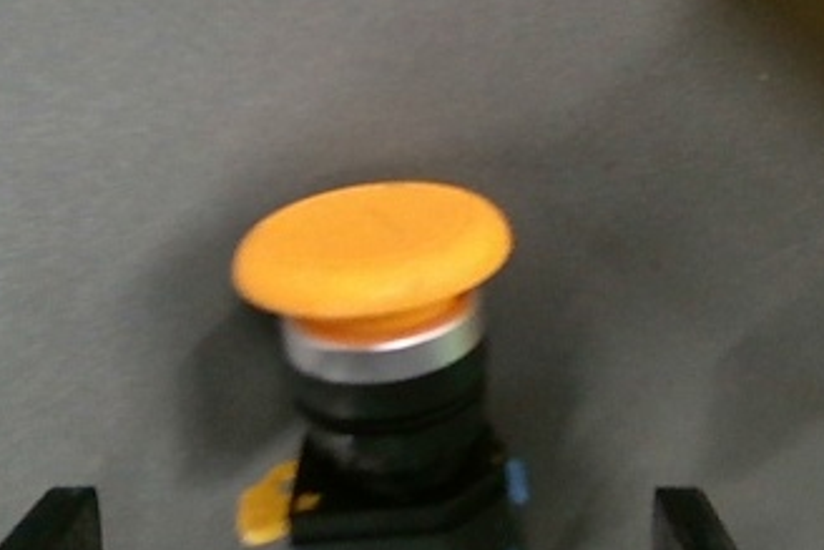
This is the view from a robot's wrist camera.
Operator: What is the true length of the orange-yellow-capped button near [378, 259], not its size in pixels, in cm? Return JSON.
Robot: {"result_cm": 3.9}
Operator: Please report the distance between the lens and the orange-yellow-capped button near [378, 259]. (in cm) Return JSON.
Robot: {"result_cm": 13.1}
